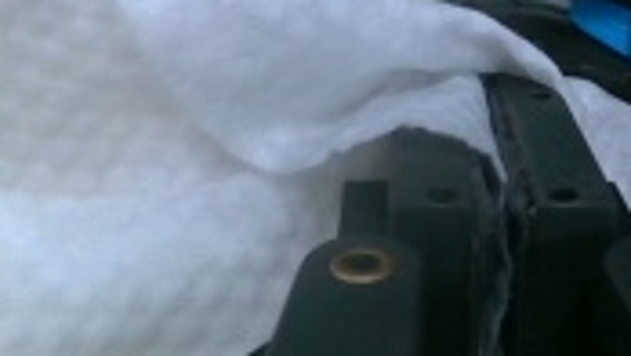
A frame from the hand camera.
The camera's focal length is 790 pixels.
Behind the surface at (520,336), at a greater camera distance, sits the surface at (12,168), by 2.4 centimeters.
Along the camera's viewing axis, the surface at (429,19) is 8.6 centimeters out.
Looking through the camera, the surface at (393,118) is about 8.6 centimeters away.
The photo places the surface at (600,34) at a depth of 10.2 centimeters.
